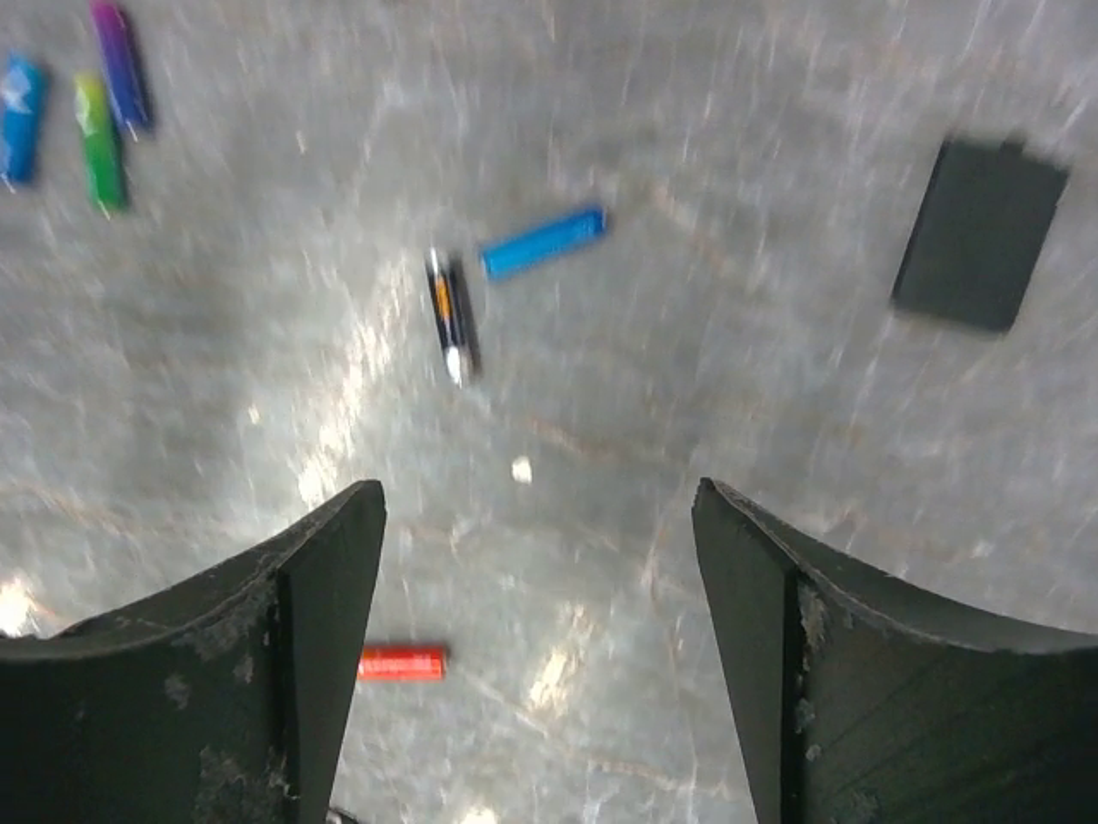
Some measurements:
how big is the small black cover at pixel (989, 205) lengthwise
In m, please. about 0.059 metres
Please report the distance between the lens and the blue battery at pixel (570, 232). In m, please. about 0.216 metres
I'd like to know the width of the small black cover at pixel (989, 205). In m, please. about 0.039 metres
